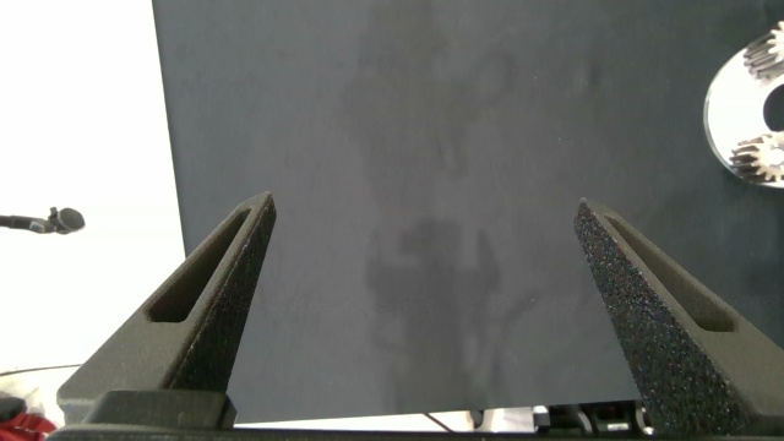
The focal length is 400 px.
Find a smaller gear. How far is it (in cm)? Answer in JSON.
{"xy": [757, 154], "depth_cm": 35.0}
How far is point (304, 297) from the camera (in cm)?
42.1
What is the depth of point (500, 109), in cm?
39.5
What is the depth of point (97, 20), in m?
0.438
